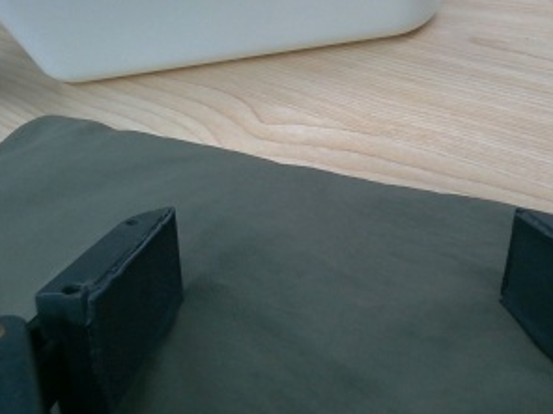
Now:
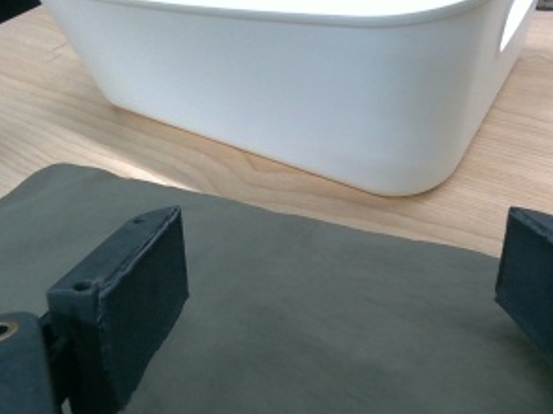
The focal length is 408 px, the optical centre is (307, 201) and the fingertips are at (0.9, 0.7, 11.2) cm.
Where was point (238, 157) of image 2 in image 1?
[242, 108]
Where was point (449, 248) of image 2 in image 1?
[480, 202]
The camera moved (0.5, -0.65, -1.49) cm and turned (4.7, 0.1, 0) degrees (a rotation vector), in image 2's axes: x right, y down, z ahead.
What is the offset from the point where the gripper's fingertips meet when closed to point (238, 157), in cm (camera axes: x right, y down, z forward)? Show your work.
Same point in image 1: (242, 108)
Lens distortion: small
With the camera's turn undone = (242, 108) rotated by (-4.7, -0.1, 0) degrees = (242, 143)
Disparity in y = 143 - 157 = -14 px
Pixels from centre = 143 - 201 = -58 px
Depth = (focal length * move down - pixels from centre * move ahead) / disparity = (408 * (-0.65) - (-58) * (-1.49)) / (-14) = (-265.2 - 86.42) / (-14) = -351.62 / (-14) = 25.1 cm
Right of the camera = (x - centre x) * depth / focal length = (238 - 307) * 25.1 / 408 = -4.2 cm
Down from the camera = (y - centre y) * depth / focal length = (157 - 201) * 25.1 / 408 = -2.7 cm
From the fingertips = (right, down, depth) - fingertips = (-4.2, -2.7, 25.1) - (0.9, 0.7, 11.2) = (-5.1, -3.4, 13.9) cm
Would closing now pinch that exact spot? no
